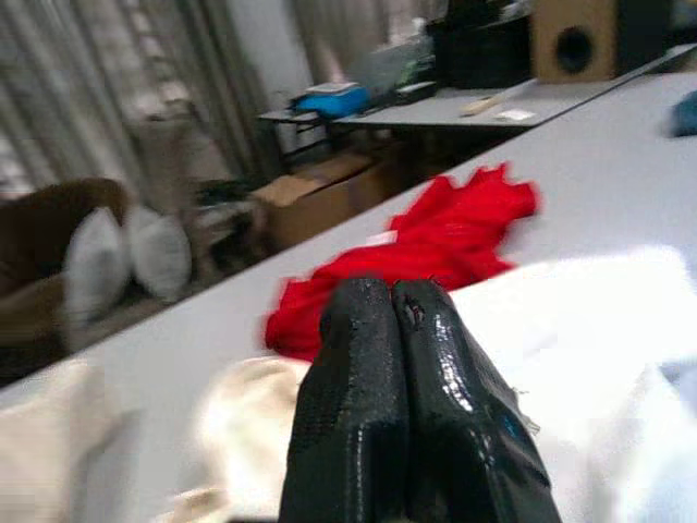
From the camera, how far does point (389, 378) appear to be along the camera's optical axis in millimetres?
64

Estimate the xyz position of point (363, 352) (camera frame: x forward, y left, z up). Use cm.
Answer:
(6.7, -0.2, -1.3)

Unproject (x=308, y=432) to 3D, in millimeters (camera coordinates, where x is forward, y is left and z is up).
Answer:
(62, 6, -23)

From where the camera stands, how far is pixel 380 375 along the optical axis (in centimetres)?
6.4

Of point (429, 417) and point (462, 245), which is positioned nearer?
point (429, 417)

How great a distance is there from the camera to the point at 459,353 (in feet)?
0.218

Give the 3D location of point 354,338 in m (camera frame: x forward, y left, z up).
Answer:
(0.069, 0.000, -0.011)

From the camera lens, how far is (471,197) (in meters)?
0.602

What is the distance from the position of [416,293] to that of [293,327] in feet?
0.883

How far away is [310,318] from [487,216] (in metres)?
0.293

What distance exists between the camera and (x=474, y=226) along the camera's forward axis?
0.532 metres

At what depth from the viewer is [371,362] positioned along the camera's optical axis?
0.215ft

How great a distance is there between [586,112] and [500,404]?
101.8 centimetres

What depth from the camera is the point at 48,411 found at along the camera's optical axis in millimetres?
337

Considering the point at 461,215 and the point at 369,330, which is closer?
the point at 369,330

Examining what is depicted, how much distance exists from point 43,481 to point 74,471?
0.034 metres

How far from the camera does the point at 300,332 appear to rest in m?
0.343

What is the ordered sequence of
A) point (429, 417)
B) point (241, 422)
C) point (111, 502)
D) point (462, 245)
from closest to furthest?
point (429, 417) → point (241, 422) → point (111, 502) → point (462, 245)

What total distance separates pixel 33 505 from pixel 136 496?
0.233 ft

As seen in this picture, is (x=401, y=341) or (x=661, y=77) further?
(x=661, y=77)

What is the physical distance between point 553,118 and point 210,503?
99.1cm

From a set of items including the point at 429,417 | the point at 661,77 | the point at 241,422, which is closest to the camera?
the point at 429,417

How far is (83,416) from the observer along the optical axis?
37.0 cm
